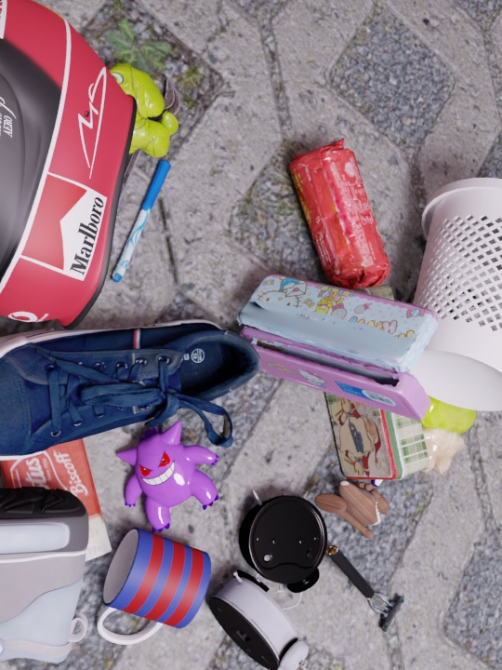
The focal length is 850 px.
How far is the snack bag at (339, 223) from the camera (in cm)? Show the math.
Opposite edges: (317, 147), (364, 288)
Real size across the view ≈ 16.6 cm
Apparent size = √((364 − 317)² + (288 − 147)²) = 149 px
Depth = focal length × real size / apparent size = 850 × 16.6 / 149 = 94.7 cm
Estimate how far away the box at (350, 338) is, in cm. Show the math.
Opposite edges: (240, 310), (416, 362)
Real size across the view ≈ 18.5 cm
Apparent size = √((416 − 240)² + (362 − 310)²) = 184 px
Depth = focal length × real size / apparent size = 850 × 18.5 / 184 = 85.5 cm
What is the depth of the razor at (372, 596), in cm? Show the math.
Opposite edges: (328, 546), (388, 628)
Real size across the view ≈ 11.0 cm
Apparent size = √((388 − 328)² + (628 − 546)²) = 102 px
Depth = focal length × real size / apparent size = 850 × 11.0 / 102 = 91.7 cm
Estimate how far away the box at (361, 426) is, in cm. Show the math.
Opposite edges: (363, 289), (405, 477)
Real size across the view ≈ 20.9 cm
Apparent size = √((405 − 363)² + (477 − 289)²) = 193 px
Depth = focal length × real size / apparent size = 850 × 20.9 / 193 = 92.0 cm
